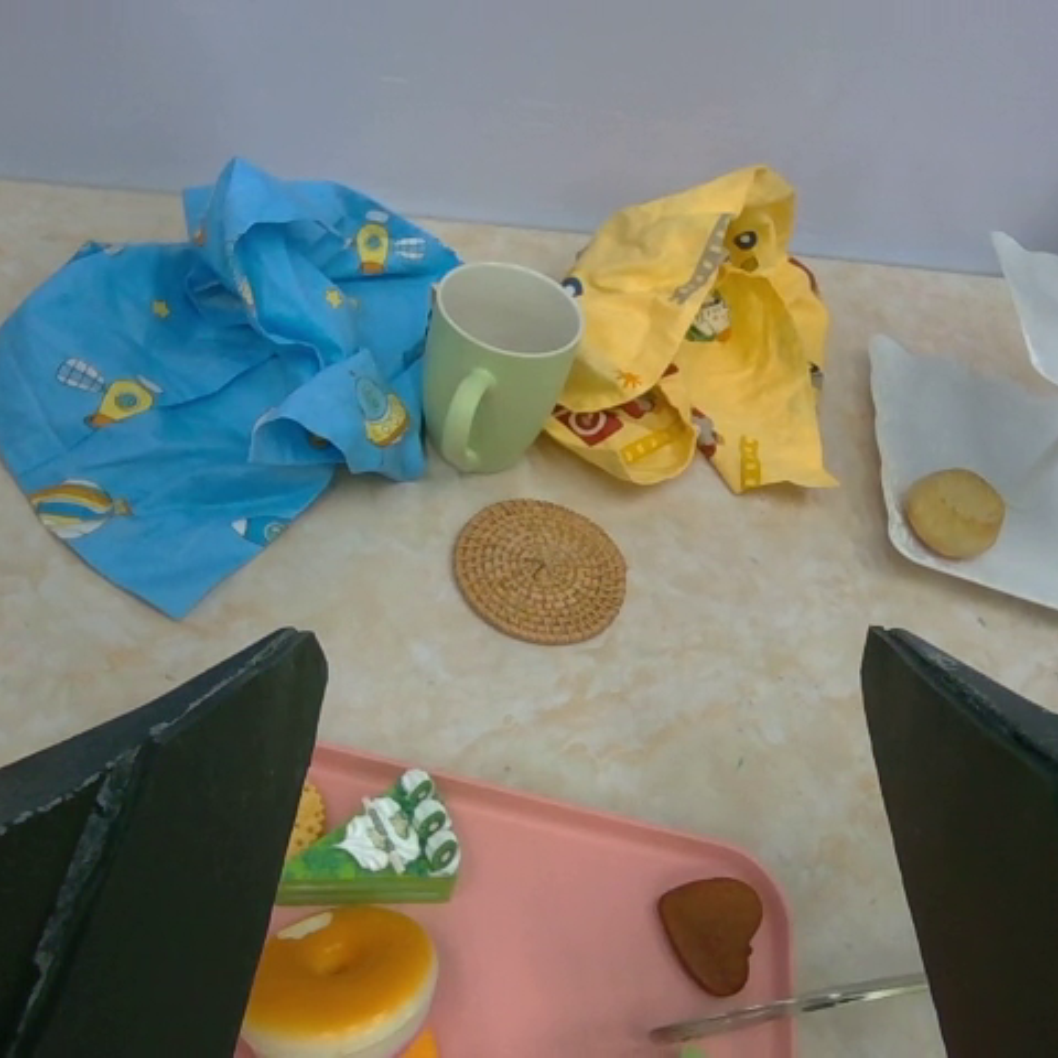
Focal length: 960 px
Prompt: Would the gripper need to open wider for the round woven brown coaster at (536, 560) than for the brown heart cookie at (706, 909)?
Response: yes

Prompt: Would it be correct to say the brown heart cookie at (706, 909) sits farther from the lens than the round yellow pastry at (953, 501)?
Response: no

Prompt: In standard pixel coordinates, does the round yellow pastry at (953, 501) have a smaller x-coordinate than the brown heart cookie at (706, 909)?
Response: no

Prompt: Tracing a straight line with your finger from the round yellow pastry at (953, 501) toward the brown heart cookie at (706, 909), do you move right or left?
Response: left

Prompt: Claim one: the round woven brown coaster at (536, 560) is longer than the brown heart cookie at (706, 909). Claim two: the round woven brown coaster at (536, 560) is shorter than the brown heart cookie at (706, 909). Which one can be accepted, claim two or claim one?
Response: claim one

